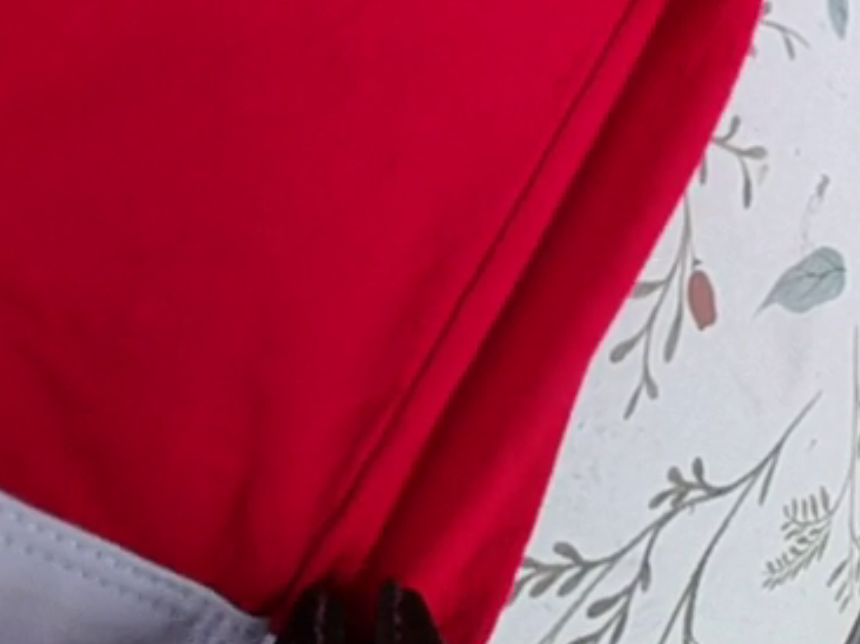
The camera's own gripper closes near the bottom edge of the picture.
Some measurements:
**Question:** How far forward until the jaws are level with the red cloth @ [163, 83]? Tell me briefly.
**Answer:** Something like 0.9 inches.

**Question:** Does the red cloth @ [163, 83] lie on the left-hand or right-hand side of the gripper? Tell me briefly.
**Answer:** Left, as far as I can tell.

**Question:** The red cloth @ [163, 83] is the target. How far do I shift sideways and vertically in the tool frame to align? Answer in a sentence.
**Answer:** Move the gripper 0.9 inches to the left and 2.5 inches up.

